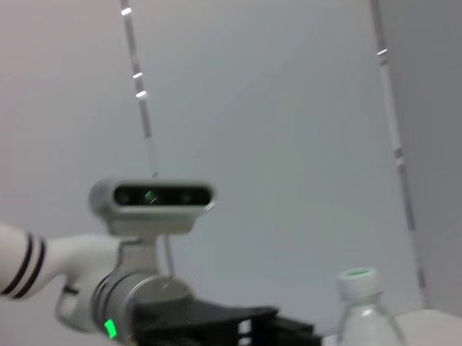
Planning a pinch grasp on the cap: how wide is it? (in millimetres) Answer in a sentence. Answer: It measures about 29 mm.
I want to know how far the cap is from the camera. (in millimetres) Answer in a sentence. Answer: It's about 418 mm away.
